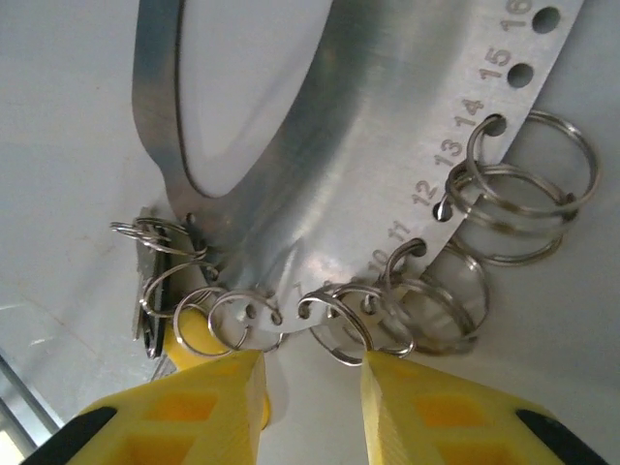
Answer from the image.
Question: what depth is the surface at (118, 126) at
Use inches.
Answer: About 5.4 inches.

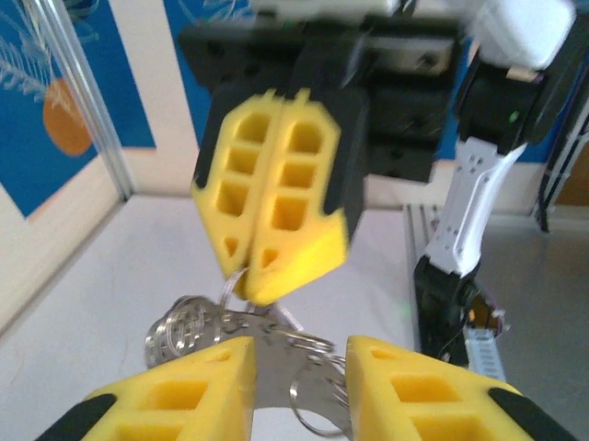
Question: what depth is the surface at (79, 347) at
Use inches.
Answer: About 24.4 inches.

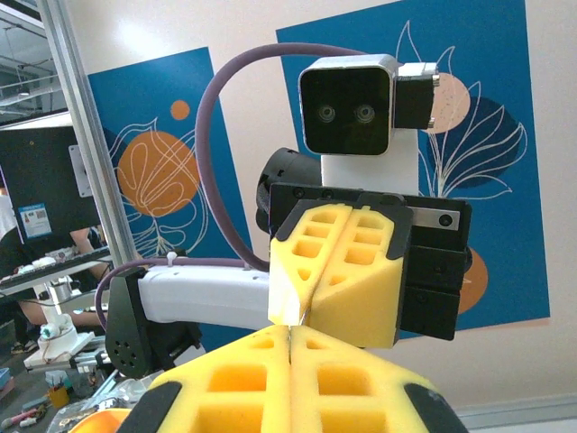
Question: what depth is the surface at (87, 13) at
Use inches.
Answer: About 25.0 inches.

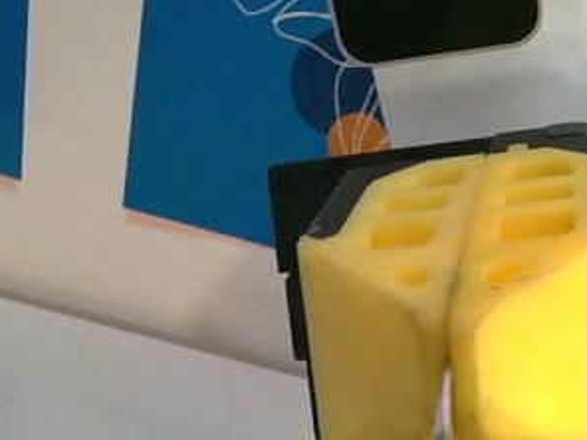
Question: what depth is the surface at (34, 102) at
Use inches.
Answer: About 33.6 inches.

